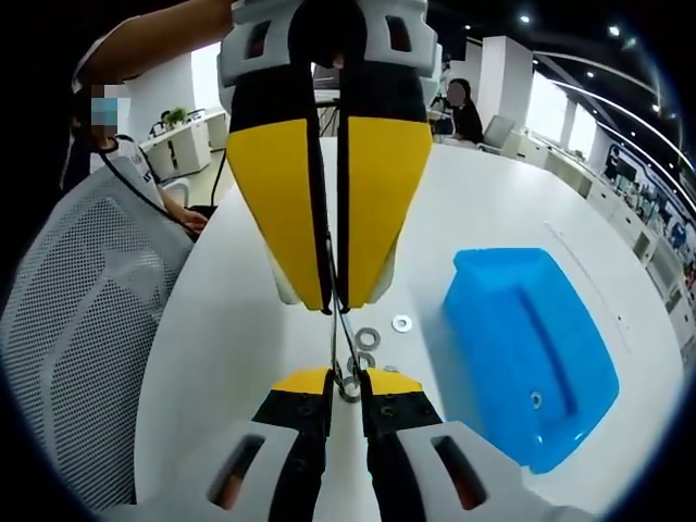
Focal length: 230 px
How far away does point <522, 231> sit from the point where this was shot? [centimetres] 28.6 centimetres
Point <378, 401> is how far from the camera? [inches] 2.9 inches
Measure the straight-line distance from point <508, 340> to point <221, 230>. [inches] 13.4 inches
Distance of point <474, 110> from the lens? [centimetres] 147.4 centimetres
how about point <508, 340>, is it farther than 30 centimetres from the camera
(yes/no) no
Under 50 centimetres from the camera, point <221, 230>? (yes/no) yes
